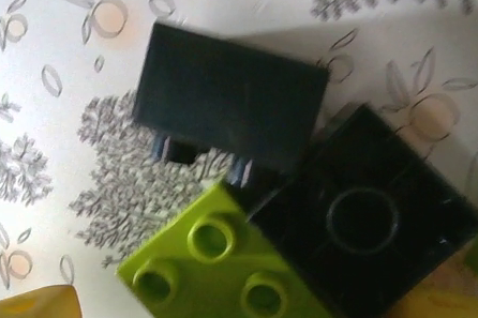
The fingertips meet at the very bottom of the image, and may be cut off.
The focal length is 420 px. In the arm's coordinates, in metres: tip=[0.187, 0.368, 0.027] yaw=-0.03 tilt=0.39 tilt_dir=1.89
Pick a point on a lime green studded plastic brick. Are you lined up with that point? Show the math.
Lime green studded plastic brick: pixel (249, 311)
Going straight down, the gripper lands at: (230, 303)
Offset right in the picture ≈ 0.005 m
Offset up in the picture ≈ 0.002 m
Picture right, in the arm's axes = (cos(yaw), sin(yaw)) = (cos(-0.03), sin(-0.03)) = (1.000, -0.030)
Picture up, in the arm's axes = (-sin(yaw), cos(yaw)) = (0.030, 1.000)
Move = offset right × picture right + offset up × picture up = 0.005 × (1.000, -0.030) + 0.002 × (0.030, 1.000) = (0.005, 0.002) m
New position = tip + move = (0.187, 0.368) + (0.005, 0.002) = (0.192, 0.370) m
Length of the move = √(0.005² + 0.002²) = 0.005 m
Lined up (within 0.02 m)? 0.005 < 0.02, so yes
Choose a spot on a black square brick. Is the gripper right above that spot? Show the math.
Black square brick: pixel (367, 225)
Going straight down, the gripper lands at: (230, 303)
Offset right in the picture ≈ 0.027 m
Offset up in the picture ≈ 0.021 m
Picture right, in the arm's axes = (cos(yaw), sin(yaw)) = (cos(-0.03), sin(-0.03)) = (1.000, -0.030)
Picture up, in the arm's axes = (-sin(yaw), cos(yaw)) = (0.030, 1.000)
Move = offset right × picture right + offset up × picture up = 0.027 × (1.000, -0.030) + 0.021 × (0.030, 1.000) = (0.028, 0.020) m
New position = tip + move = (0.187, 0.368) + (0.028, 0.020) = (0.215, 0.388) m
Length of the move = √(0.028² + 0.020²) = 0.034 m
Lined up (within 0.02 m)? 0.034 ≥ 0.02, so no
